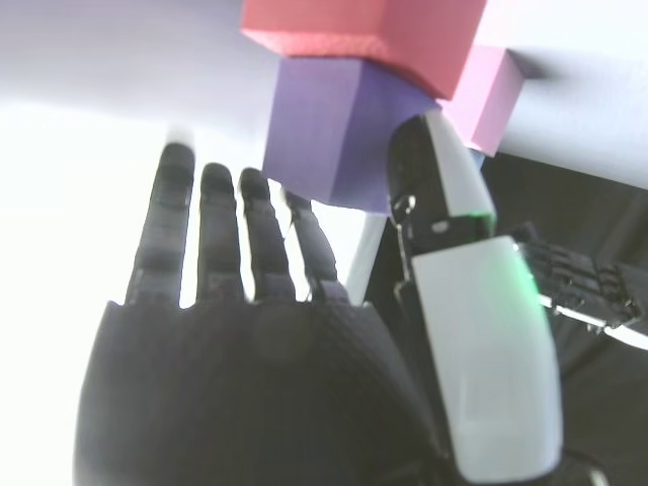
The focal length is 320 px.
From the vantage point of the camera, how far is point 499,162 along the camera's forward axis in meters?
0.756

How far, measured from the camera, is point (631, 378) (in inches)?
29.69

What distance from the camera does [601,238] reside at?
72.0cm

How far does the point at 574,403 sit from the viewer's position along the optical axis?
0.813m

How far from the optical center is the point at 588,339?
30.64 inches

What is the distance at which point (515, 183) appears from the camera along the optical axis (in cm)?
75.6

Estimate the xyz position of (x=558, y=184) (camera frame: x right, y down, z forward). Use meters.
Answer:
(0.542, -0.177, 0.728)

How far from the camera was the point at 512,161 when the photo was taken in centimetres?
74.7

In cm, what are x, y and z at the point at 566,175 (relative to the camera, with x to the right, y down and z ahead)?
(55.4, -19.6, 71.7)

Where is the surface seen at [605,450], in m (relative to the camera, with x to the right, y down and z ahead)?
(0.730, 0.492, 0.783)

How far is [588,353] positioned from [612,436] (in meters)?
0.230

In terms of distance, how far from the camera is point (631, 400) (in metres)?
0.757

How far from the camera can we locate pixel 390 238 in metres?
0.831

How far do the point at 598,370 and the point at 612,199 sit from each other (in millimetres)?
427
